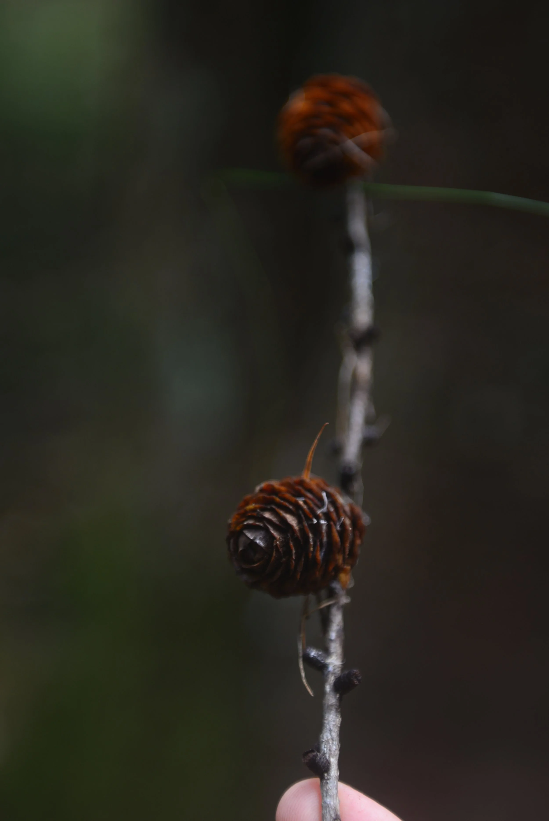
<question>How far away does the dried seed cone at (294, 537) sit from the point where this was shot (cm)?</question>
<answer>9.0 cm</answer>
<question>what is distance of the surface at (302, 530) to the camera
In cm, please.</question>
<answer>9.1 cm</answer>
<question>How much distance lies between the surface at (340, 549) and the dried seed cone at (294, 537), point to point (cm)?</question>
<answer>0.7 cm</answer>
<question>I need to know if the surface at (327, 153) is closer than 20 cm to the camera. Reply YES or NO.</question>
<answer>YES</answer>
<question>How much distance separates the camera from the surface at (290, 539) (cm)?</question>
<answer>9.0 cm</answer>
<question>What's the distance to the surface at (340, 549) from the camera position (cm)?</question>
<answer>9.2 cm</answer>
